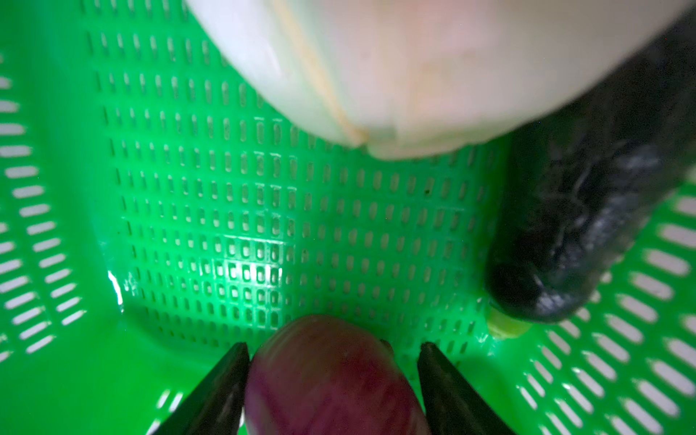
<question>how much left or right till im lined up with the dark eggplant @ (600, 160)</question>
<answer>About 6.5 cm to the right, I think.</answer>
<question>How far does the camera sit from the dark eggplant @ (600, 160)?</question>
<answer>Close to 5.8 cm.</answer>
